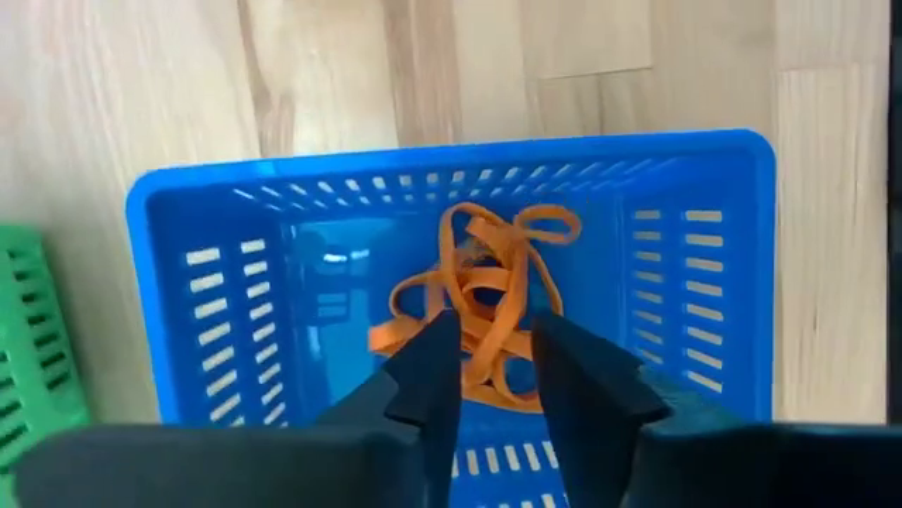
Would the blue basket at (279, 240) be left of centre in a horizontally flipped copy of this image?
No.
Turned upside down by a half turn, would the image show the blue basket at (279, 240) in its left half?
No.
